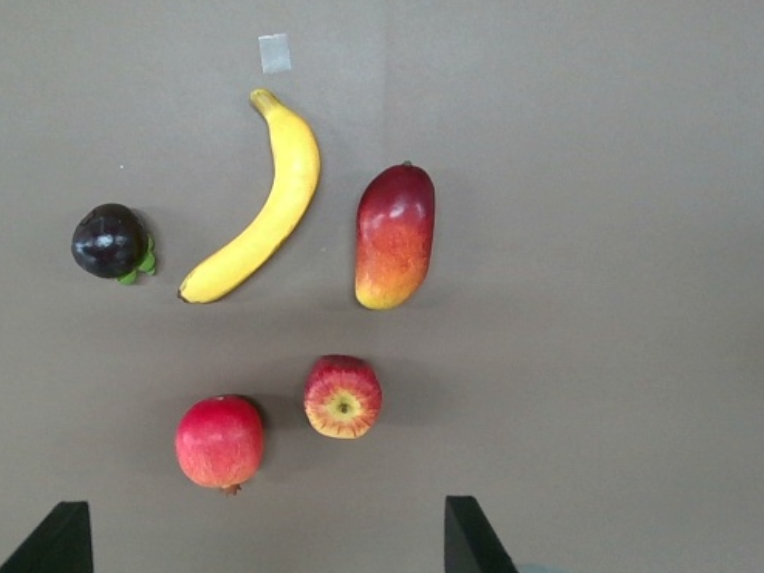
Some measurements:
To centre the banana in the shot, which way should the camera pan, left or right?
left
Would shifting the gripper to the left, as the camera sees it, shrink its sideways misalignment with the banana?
yes
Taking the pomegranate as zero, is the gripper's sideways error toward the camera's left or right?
right
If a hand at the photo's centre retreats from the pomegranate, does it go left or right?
right
